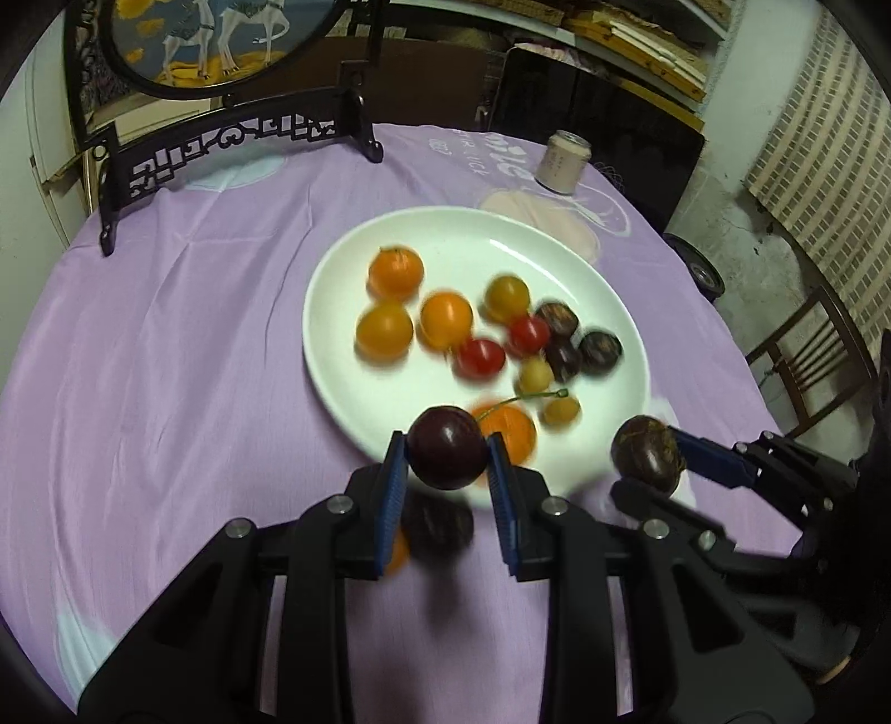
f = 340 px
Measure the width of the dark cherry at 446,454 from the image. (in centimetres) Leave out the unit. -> 2.6
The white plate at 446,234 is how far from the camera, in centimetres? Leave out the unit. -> 29.8
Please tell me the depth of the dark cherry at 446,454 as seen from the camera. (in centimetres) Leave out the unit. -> 10.6
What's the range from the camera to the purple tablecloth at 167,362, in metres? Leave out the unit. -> 0.185
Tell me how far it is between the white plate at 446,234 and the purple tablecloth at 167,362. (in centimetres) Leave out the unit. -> 25.6
